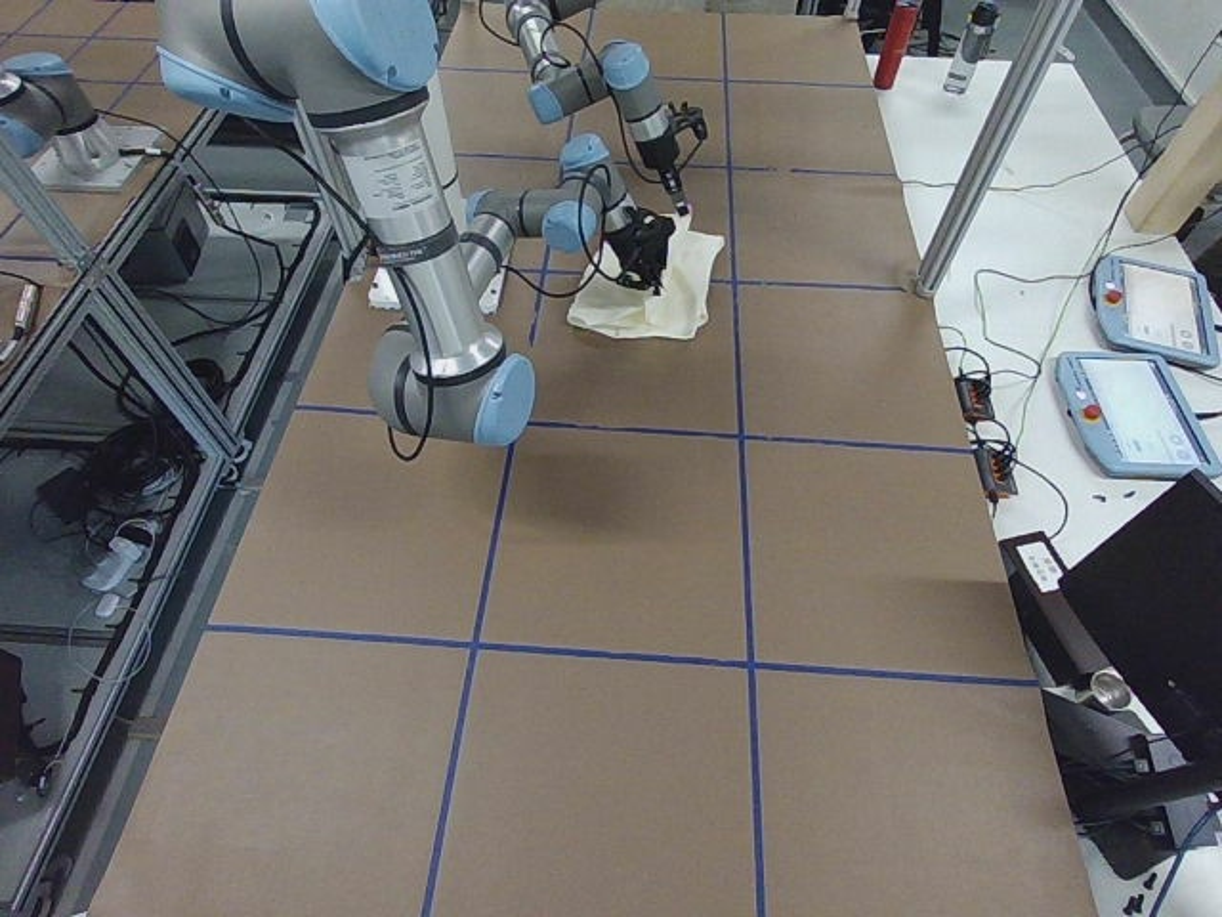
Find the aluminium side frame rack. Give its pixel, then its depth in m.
(142, 379), 1.776 m
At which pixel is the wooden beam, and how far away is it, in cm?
(1186, 174), 159.1 cm
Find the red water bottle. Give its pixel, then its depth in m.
(900, 33), 1.971 m
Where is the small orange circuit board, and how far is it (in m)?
(974, 394), 1.380 m
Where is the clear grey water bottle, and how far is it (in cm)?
(972, 50), 200.0 cm
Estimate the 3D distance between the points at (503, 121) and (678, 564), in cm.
129.3
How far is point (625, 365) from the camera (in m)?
1.328
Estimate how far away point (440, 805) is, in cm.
90.5
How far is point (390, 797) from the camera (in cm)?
90.9
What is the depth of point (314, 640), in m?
1.026
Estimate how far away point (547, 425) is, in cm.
124.8
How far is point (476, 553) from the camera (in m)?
1.109
